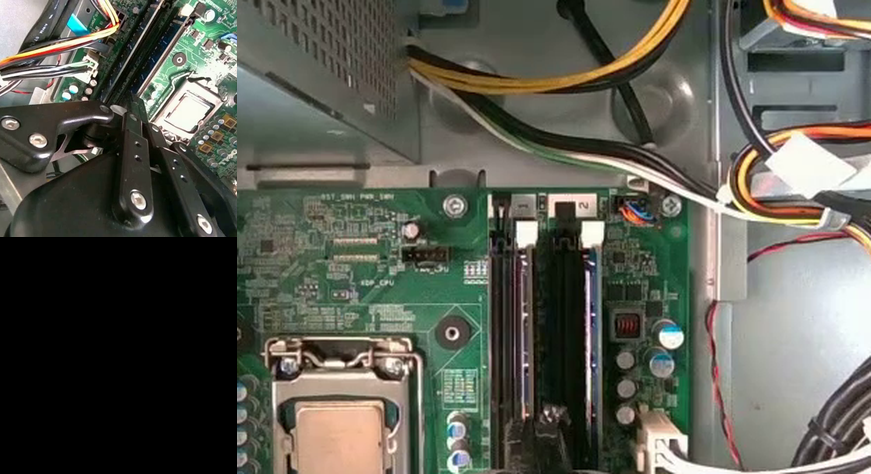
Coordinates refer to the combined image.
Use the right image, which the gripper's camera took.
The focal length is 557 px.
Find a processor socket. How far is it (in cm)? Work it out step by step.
Location: (338, 444)
Edge pixels: (295, 450), (383, 448)
Apparent span = sqrt((383 - 295)^2 + (450 - 448)^2) = 88 px
Actual span: about 3.0 cm
Depth = focal length * actual span / apparent span = 557 * 3.0 / 88 = 19.0 cm
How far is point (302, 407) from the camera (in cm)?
18.4
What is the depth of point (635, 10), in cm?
19.5
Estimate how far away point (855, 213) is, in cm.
12.5
